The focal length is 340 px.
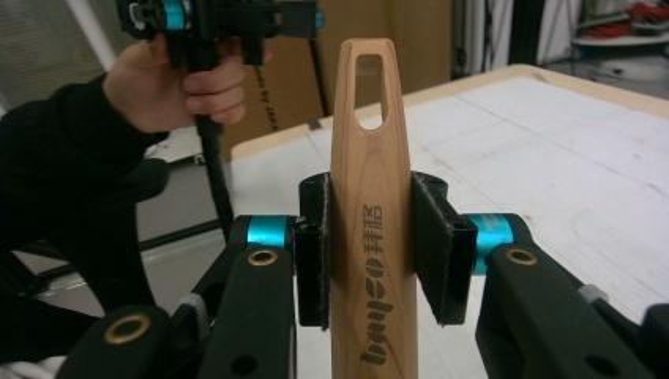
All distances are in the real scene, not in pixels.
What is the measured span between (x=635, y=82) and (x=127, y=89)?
2.60m

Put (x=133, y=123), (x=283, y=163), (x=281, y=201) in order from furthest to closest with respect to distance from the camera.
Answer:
1. (x=283, y=163)
2. (x=281, y=201)
3. (x=133, y=123)

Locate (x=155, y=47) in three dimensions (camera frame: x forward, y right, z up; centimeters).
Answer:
(26.0, -13.6, 10.7)

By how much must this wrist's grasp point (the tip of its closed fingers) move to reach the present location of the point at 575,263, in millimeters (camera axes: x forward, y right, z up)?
(143, 171, -49)

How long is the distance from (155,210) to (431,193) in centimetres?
173.8

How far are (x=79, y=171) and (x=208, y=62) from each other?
0.590 ft

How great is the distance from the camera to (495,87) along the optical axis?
567mm

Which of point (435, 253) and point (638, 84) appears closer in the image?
point (435, 253)

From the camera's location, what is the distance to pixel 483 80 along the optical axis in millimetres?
630

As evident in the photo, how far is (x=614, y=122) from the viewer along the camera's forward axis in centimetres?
40.8

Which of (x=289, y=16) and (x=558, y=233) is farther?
(x=558, y=233)

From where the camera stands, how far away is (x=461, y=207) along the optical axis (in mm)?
332

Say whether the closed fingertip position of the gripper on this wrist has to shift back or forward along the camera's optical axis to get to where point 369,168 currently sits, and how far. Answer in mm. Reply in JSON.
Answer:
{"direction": "back", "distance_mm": 29}

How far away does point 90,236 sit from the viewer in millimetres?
403

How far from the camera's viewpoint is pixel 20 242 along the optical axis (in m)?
0.37

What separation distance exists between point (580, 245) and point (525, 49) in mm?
1292

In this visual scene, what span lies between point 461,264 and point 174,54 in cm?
26.2

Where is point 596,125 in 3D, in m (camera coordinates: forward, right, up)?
(0.411, 0.318, 0.077)

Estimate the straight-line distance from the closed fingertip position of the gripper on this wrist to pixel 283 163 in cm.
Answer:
37.7

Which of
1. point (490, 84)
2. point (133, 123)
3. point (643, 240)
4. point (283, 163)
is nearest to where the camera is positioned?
point (643, 240)

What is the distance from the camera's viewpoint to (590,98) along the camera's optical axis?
471mm

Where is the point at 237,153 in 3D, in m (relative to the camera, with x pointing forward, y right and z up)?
(0.536, -0.151, 0.055)

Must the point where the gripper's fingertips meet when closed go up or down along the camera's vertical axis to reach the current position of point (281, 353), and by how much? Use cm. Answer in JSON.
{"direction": "down", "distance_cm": 1.6}

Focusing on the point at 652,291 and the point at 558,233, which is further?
the point at 558,233

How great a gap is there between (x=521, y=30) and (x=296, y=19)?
133.4 cm

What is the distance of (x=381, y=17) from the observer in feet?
5.76

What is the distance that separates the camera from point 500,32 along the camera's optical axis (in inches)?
49.91
